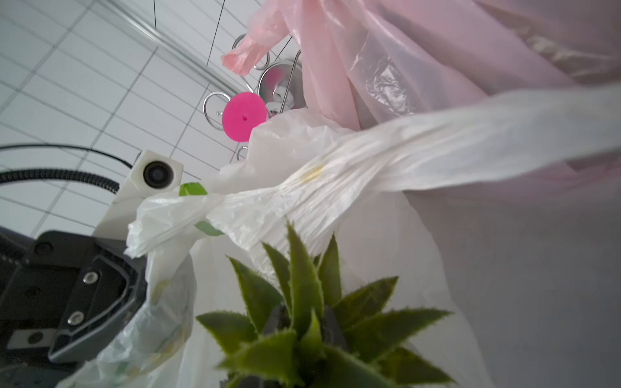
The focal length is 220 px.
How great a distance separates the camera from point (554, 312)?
123mm

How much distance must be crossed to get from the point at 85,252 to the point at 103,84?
2.276ft

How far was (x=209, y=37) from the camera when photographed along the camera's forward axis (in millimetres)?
619

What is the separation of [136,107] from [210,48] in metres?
0.275

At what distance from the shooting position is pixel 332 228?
102 millimetres

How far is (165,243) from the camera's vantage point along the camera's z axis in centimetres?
11.1

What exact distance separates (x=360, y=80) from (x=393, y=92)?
27 millimetres

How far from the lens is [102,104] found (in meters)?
0.601

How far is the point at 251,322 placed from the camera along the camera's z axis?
74mm

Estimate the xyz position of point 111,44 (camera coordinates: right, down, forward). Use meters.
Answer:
(-0.548, -0.400, 0.622)

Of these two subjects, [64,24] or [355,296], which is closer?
[355,296]

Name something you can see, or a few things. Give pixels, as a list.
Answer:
- crown [369,322]
- twisted bag handle [404,158]

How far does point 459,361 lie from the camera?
0.148m

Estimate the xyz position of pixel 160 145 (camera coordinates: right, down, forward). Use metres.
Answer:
(-0.435, -0.138, 0.670)

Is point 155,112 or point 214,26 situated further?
point 155,112

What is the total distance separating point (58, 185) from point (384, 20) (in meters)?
0.776

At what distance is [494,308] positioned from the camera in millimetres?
145

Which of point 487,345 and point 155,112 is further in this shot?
point 155,112
